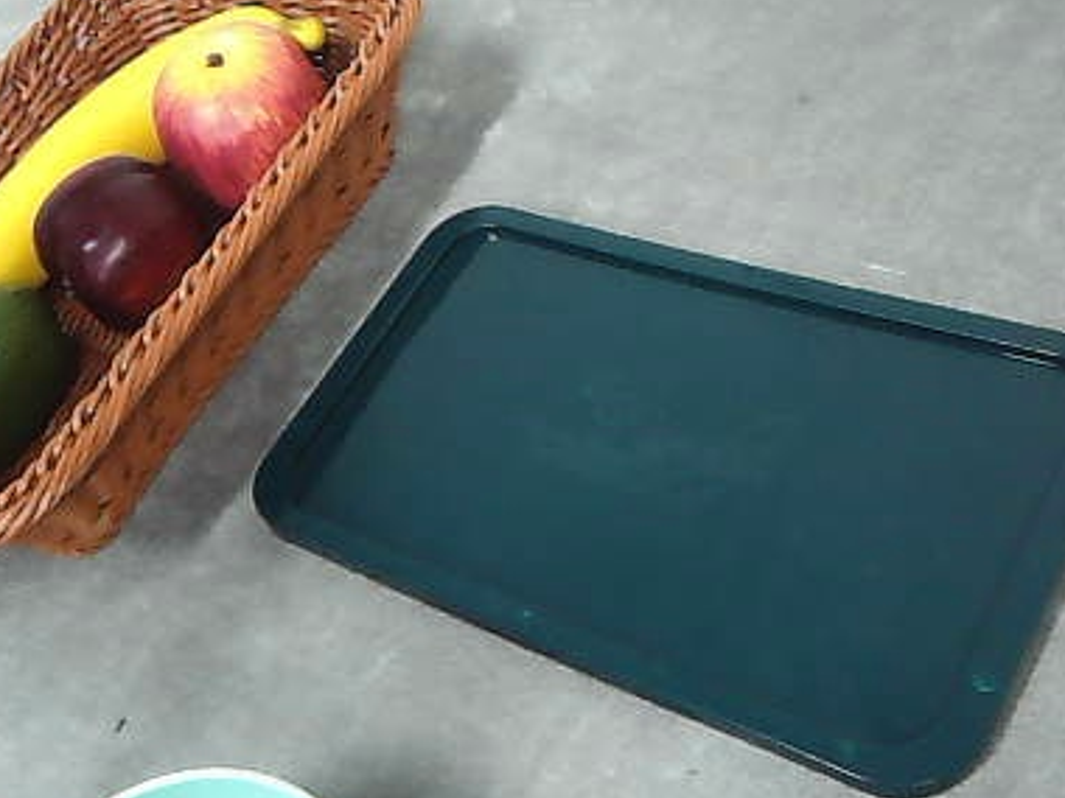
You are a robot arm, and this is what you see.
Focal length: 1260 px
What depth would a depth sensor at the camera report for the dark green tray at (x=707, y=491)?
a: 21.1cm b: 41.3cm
b
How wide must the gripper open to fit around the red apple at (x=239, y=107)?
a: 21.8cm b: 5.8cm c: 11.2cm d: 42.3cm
b
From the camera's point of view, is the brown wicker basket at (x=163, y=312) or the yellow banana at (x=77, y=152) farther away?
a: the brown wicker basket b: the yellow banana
b
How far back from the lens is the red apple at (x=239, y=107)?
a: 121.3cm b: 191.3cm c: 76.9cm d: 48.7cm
d
